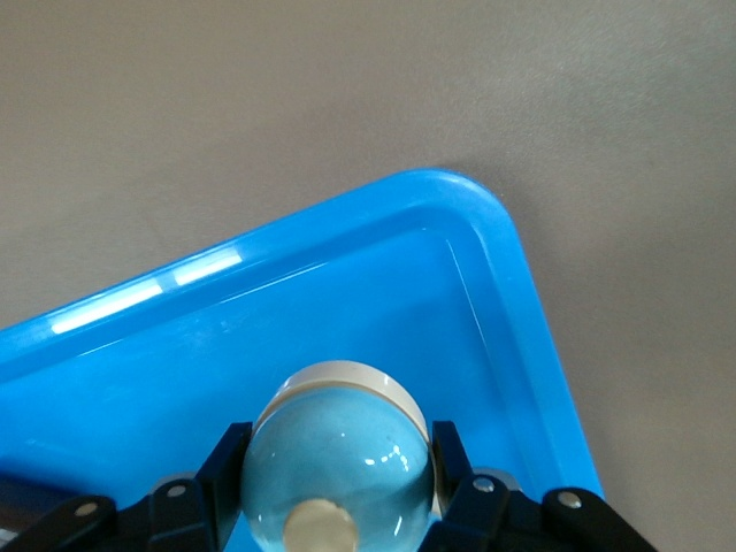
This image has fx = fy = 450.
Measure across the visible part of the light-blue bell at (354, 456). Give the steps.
Real span: about 5.5 cm
Edges: (245, 456), (432, 456)
Span in the image = 432 - 245 = 187 px
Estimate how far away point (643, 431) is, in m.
0.21
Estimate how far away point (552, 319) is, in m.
0.20
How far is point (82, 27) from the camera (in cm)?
20.0
